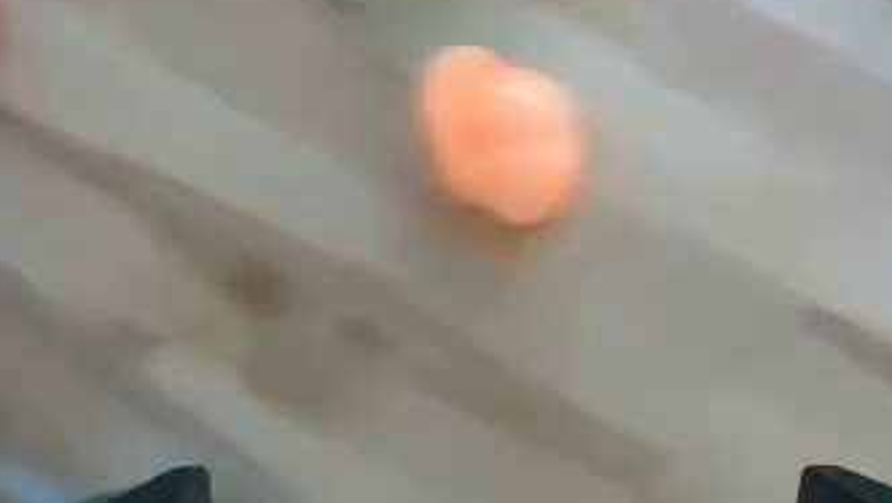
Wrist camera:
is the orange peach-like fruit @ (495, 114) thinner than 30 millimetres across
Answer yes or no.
No.

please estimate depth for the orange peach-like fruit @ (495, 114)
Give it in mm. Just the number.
282

